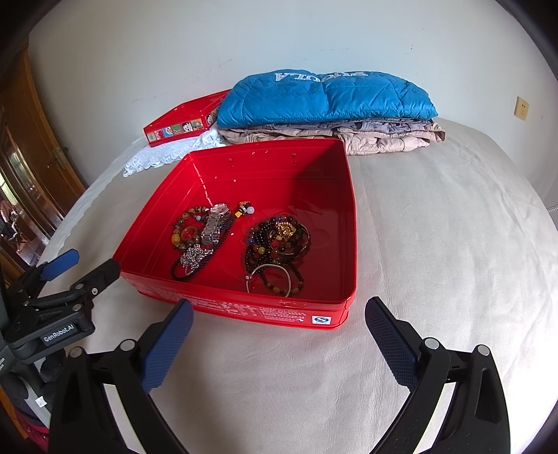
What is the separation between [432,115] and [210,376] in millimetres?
533

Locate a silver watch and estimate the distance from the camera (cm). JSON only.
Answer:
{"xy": [215, 225], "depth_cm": 26.0}

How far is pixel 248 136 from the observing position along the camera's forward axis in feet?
1.37

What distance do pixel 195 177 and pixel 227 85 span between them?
47.3cm

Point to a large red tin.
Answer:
(351,224)

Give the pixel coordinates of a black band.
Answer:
(177, 276)

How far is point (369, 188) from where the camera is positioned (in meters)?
0.29

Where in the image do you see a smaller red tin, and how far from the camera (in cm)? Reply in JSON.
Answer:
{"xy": [181, 122], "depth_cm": 46.0}

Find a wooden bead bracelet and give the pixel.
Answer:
(185, 231)

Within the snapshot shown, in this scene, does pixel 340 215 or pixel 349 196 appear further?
pixel 340 215

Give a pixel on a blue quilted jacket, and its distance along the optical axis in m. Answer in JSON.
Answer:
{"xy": [324, 96], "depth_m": 0.344}

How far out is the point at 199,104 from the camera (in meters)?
0.62

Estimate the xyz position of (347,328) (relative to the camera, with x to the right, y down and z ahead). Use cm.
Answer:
(6.2, 8.2, 17.7)

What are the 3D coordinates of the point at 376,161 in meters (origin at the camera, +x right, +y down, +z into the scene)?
(0.169, -0.132, 0.328)

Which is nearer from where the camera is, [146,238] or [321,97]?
[146,238]

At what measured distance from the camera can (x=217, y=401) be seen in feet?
0.48

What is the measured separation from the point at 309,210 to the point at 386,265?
0.12 m

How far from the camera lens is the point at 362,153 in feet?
1.11

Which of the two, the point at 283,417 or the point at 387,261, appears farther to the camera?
the point at 387,261

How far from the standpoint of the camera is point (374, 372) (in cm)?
14.6

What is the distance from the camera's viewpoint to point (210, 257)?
0.829ft

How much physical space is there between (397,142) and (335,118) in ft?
0.41

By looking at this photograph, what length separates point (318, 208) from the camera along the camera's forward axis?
0.912 ft
